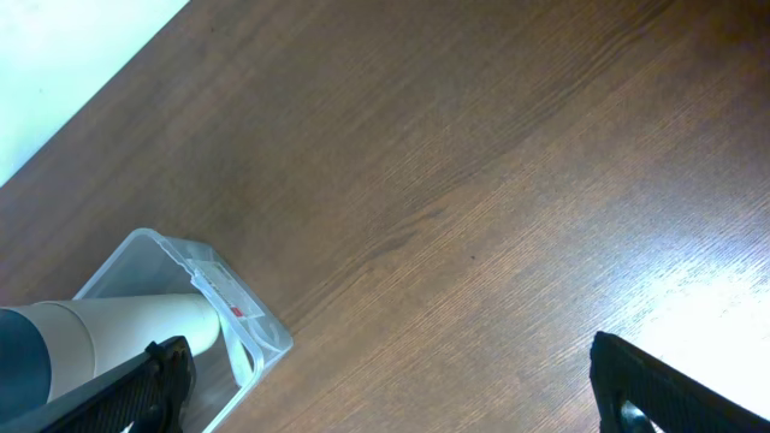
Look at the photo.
How far does the TCP still need to travel forward to reach the level of the container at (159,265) in inches?
Answer: 11.4 in.
Which way should I jog the tool to line it up with the container, left or right?
Answer: Left.
